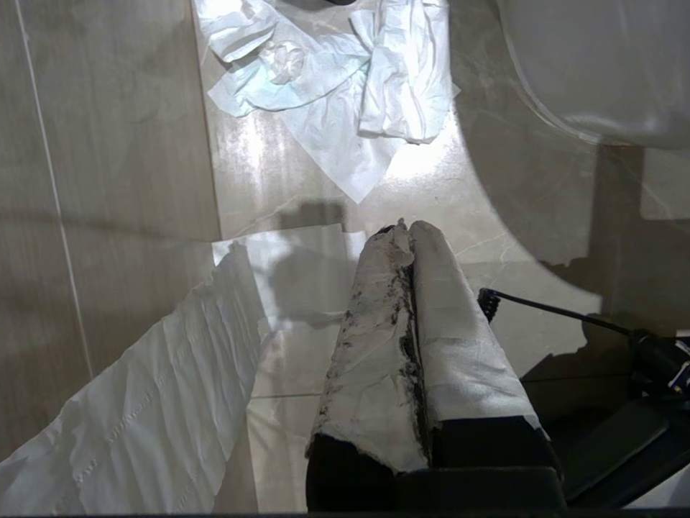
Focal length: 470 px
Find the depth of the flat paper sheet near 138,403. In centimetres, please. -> about 19.0 cm
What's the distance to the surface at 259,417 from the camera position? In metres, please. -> about 0.622 m
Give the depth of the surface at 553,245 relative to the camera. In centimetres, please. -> about 52.4 cm
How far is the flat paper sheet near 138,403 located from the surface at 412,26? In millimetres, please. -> about 445 mm
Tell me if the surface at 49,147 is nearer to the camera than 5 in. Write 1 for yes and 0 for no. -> 0
